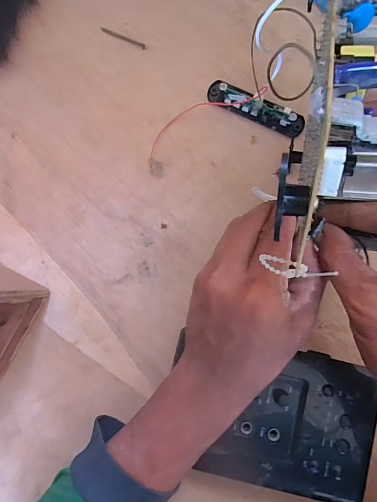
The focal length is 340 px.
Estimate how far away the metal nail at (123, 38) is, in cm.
35.7
